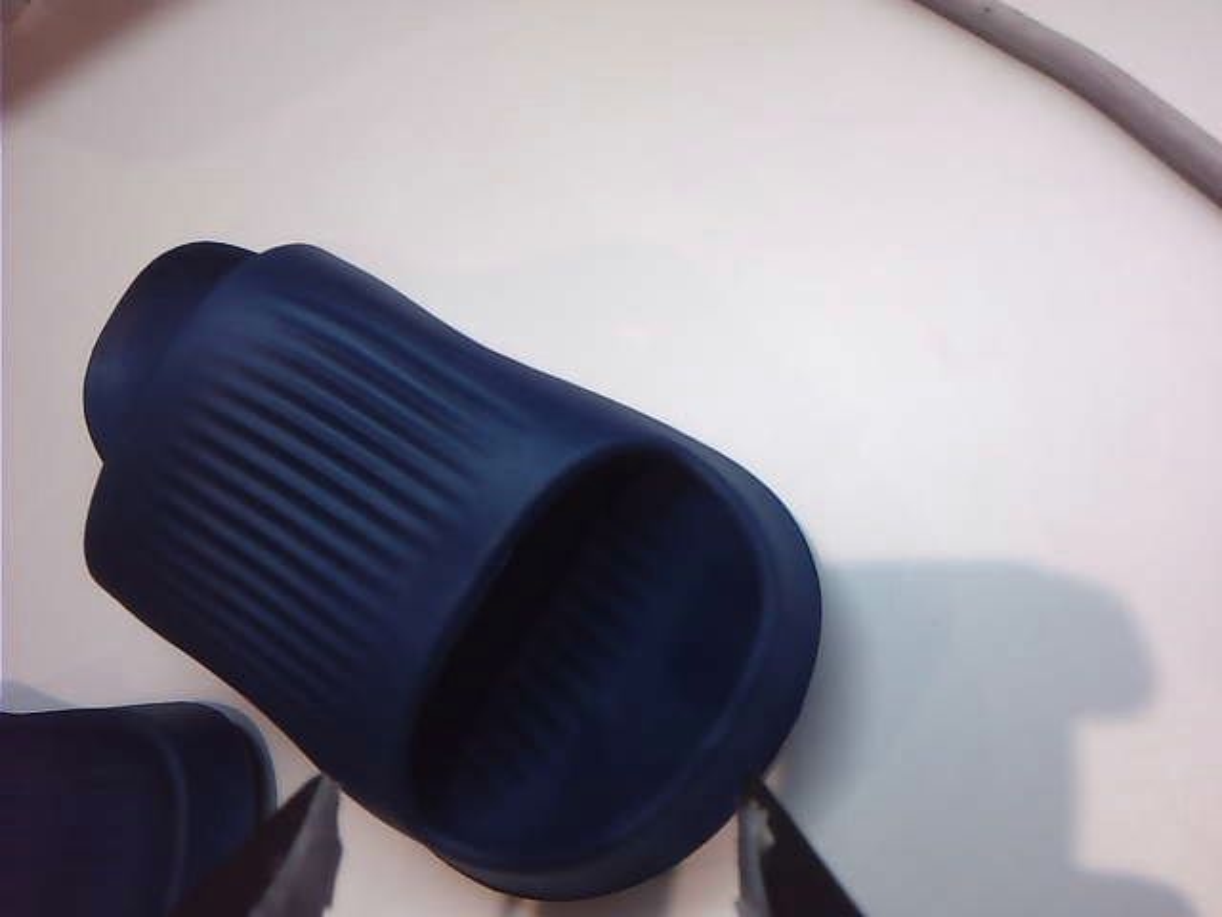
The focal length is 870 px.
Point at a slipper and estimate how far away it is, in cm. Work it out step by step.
Position in the image: (524, 612)
Endpoints: (324, 769), (528, 369)
Apparent size = sqrt((528 - 324)^2 + (769 - 369)^2) = 449 px
True size ≈ 9.5 cm
Depth = focal length * true size / apparent size = 870 * 9.5 / 449 = 18.4 cm
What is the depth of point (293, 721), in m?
0.184
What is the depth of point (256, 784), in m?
0.241
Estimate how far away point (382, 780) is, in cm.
17.7
